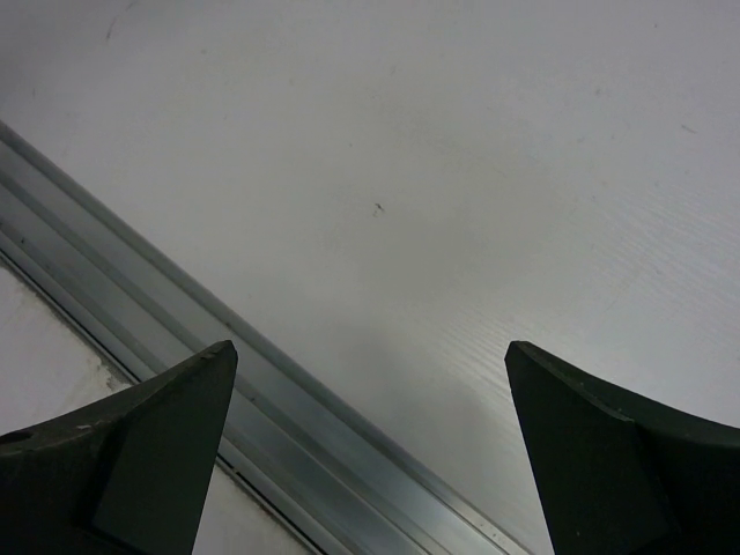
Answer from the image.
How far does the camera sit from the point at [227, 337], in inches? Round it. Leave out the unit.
12
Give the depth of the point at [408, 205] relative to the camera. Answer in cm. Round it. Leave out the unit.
31
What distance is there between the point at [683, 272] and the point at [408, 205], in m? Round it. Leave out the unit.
0.17
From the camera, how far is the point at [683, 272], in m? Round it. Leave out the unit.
0.27
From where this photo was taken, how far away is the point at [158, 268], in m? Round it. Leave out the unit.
0.33
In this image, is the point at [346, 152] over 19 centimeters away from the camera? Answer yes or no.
yes
